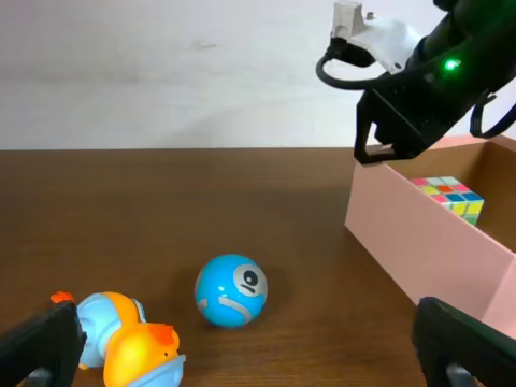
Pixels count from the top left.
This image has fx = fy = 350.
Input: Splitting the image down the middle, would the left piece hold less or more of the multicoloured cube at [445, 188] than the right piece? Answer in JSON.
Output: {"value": "less"}
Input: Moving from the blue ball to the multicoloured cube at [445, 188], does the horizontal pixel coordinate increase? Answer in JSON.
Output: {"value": "yes"}
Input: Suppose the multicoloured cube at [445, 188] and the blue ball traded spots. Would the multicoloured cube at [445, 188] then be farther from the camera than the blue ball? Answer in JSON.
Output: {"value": "no"}
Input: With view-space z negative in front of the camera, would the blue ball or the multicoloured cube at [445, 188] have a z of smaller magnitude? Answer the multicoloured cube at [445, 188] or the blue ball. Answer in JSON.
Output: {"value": "the blue ball"}
